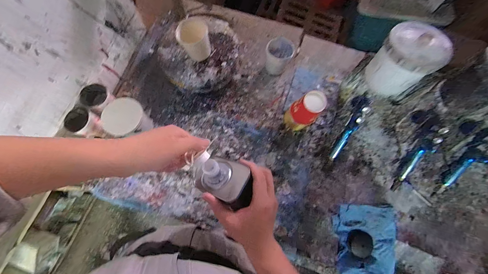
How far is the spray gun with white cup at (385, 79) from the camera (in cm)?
47.7
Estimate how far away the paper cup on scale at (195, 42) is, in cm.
57.6
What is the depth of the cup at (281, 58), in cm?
62.9
